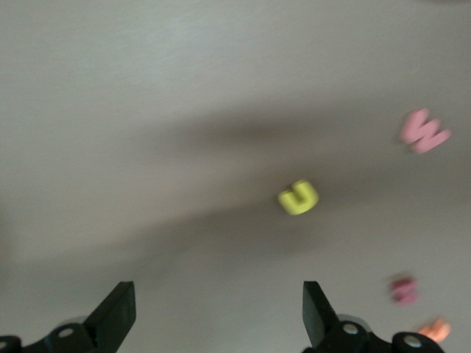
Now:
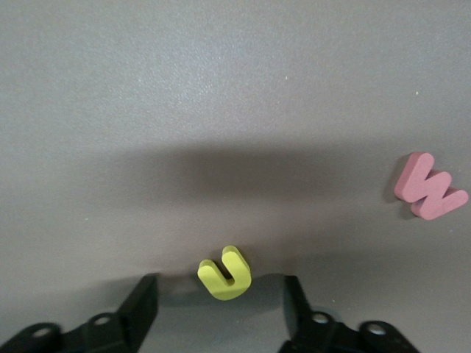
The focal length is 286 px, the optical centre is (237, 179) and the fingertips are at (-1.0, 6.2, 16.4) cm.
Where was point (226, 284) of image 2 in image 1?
[298, 204]
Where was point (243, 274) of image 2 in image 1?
[312, 196]
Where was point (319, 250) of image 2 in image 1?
[355, 178]
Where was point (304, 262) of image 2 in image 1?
[347, 187]
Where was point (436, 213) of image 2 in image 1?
[428, 148]
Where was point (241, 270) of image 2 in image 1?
[311, 194]
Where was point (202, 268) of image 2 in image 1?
[280, 196]
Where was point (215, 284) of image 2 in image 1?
[290, 205]
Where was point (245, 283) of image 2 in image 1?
[313, 202]
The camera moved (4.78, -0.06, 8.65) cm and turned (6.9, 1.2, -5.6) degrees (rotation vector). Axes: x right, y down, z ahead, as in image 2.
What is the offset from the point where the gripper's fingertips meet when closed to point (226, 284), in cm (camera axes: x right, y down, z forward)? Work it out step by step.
In image 1: (298, 204)
Lens distortion: small
With the camera's turn undone = (298, 204) rotated by (-6.9, -1.2, 5.6) degrees = (288, 245)
Parallax in x = 288 - 226 = 62 px
Pixels from centre = 288 - 237 = 51 px
Depth = (focal length × move right - pixels from centre × move ahead) / parallax = (286 × 4.78 - 51 × 8.65) / 62 = (1367.08 - 441.15) / 62 = 925.93 / 62 = 14.9 cm
Right of the camera = (x - centre x) × depth / focal length = (226 - 237) × 14.9 / 286 = -0.6 cm
Down from the camera = (y - centre y) × depth / focal length = (284 - 179) × 14.9 / 286 = 5.5 cm
From the fingertips = (right, down, depth) - fingertips = (-0.6, 5.5, 14.9) - (-1.0, 6.2, 16.4) = (0.4, -0.7, -1.5) cm
Is that point where the fingertips would close? yes
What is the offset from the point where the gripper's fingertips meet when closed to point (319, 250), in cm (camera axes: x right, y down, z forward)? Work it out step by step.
In image 1: (355, 178)
Lens distortion: small
With the camera's turn undone = (355, 178) rotated by (-6.9, -1.2, 5.6) degrees = (347, 224)
Parallax in x = 347 - 319 = 28 px
Pixels from centre = 347 - 237 = 110 px
Depth = (focal length × move right - pixels from centre × move ahead) / parallax = (286 × 4.78 - 110 × 8.65) / 28 = (1367.08 - 951.5) / 28 = 415.58 / 28 = 14.8 cm
Right of the camera = (x - centre x) × depth / focal length = (319 - 237) × 14.8 / 286 = 4.2 cm
Down from the camera = (y - centre y) × depth / focal length = (250 - 179) × 14.8 / 286 = 3.7 cm
From the fingertips = (right, down, depth) - fingertips = (4.2, 3.7, 14.8) - (-1.0, 6.2, 16.4) = (5.2, -2.5, -1.6) cm
Is that point where the fingertips would close? no
